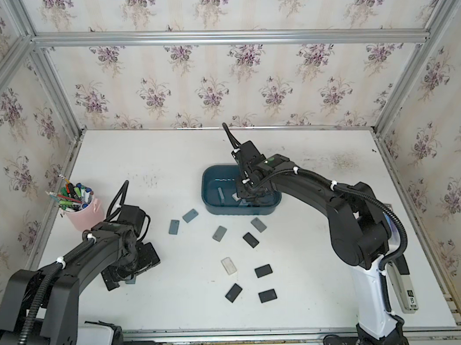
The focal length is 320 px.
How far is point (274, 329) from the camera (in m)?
0.799
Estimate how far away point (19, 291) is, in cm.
43.4
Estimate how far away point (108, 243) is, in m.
0.590
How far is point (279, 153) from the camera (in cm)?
115.4
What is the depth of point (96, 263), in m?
0.552
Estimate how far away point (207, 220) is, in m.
0.973
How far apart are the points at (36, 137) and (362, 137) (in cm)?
114.5
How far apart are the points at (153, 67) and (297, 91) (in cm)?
51.5
